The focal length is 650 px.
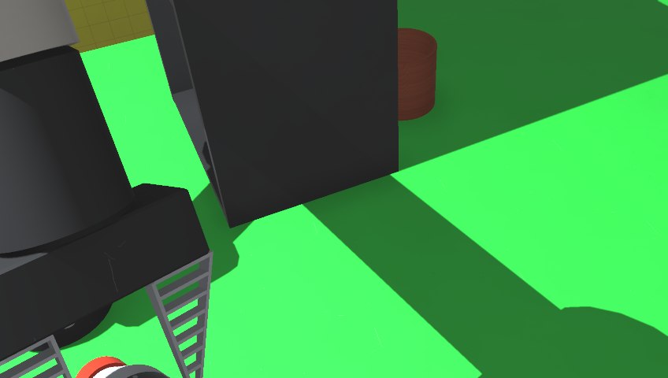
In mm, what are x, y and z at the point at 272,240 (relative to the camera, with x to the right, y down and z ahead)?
(-64, 53, 675)

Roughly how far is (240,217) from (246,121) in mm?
118

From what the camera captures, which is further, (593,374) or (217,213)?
(217,213)

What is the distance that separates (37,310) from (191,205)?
0.069 m

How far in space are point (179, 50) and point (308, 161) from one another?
27.9 cm

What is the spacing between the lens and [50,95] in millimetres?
229

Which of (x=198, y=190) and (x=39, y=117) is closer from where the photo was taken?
(x=39, y=117)

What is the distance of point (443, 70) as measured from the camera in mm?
896

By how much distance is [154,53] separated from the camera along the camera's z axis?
0.988 meters

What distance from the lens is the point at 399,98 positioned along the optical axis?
793 millimetres

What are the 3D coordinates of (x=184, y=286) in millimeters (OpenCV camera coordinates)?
(-66, 43, 291)

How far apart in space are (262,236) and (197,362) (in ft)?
1.246

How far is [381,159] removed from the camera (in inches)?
28.36

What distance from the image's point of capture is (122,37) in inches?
51.16

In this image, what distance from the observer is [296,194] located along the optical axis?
70.1 centimetres

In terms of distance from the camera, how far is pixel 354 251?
655 millimetres

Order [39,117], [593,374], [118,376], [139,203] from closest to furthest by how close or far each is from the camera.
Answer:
[39,117] → [139,203] → [118,376] → [593,374]

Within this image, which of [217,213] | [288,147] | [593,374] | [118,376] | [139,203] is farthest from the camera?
[217,213]

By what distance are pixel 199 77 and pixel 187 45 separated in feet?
0.108

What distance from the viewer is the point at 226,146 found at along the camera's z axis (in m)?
0.627

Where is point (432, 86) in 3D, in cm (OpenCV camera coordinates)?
(12.2, -12.7, 80.7)

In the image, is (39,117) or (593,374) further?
(593,374)

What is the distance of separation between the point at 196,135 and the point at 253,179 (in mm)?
170
